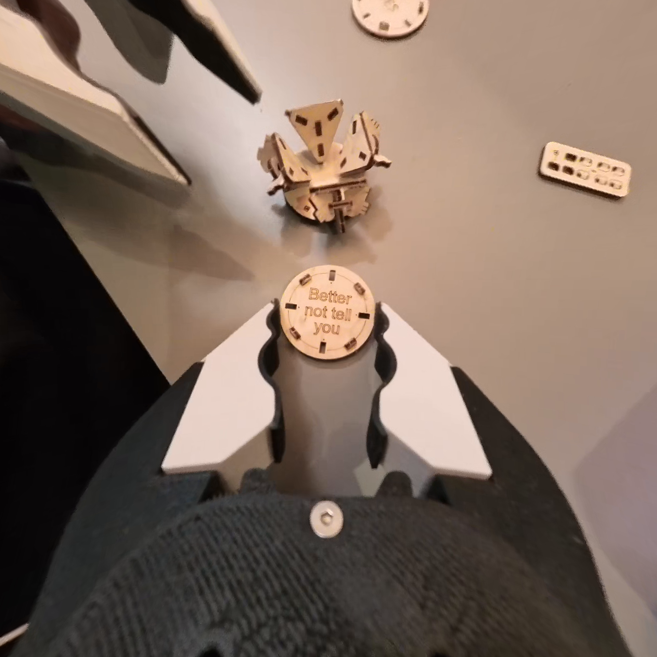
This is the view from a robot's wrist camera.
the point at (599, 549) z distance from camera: 0.141 meters
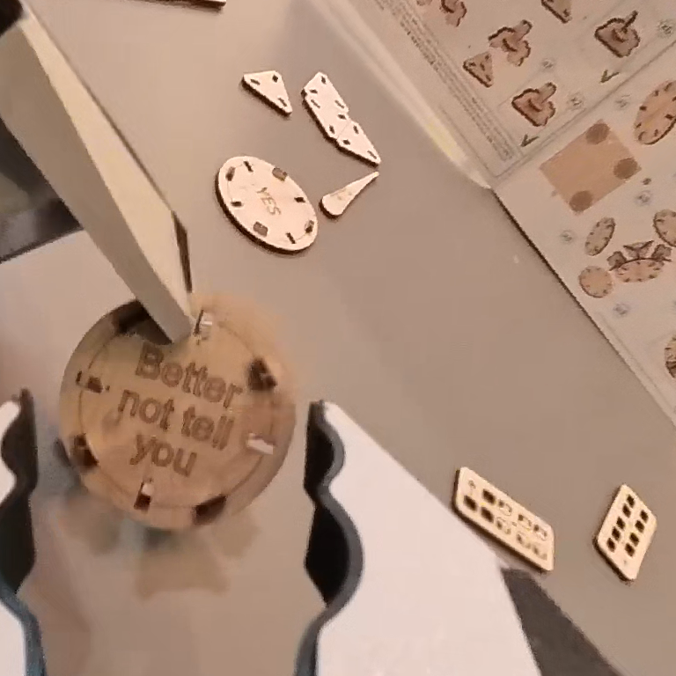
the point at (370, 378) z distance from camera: 0.319 meters
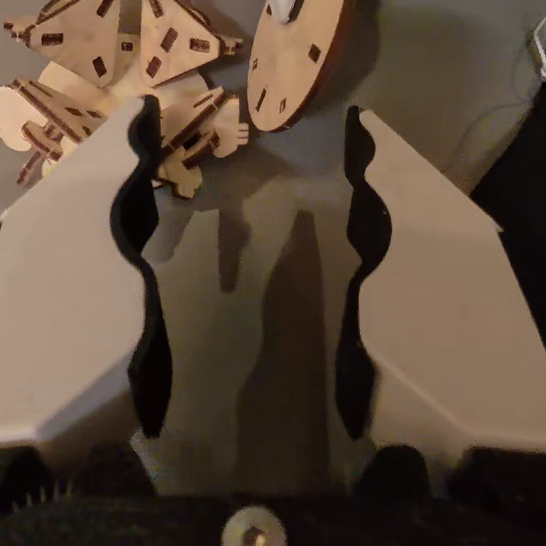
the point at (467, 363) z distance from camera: 0.075 meters
